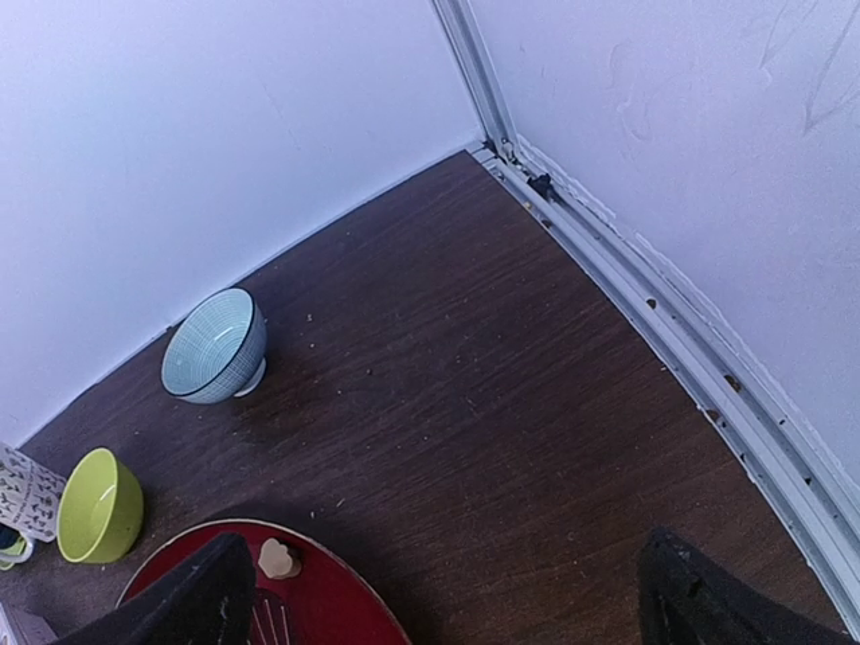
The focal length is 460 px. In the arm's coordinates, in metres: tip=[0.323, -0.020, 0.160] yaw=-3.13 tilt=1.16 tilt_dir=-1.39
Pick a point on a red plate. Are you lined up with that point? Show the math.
Red plate: at (327, 605)
Where the gripper would land if it went straight down: (552, 605)
Error right in the picture ~ -0.135 m
Error up in the picture ~ 0.005 m
Picture right, in the arm's axes = (cos(yaw), sin(yaw)) = (cos(-3.13), sin(-3.13)) = (-1.000, -0.012)
Picture up, in the arm's axes = (-sin(yaw), cos(yaw)) = (0.012, -1.000)
Move = error right * picture right + error up * picture up = -0.135 * (-1.000, -0.012) + 0.005 * (0.012, -1.000) = (0.135, -0.003) m
Goal = tip + move = (0.323, -0.020) + (0.135, -0.003) = (0.458, -0.023) m
Length of the move = sqrt(0.135**2 + (-0.003)**2) = 0.135 m
Lined up (within 0.02 m)? 0.135 >= 0.02, so no
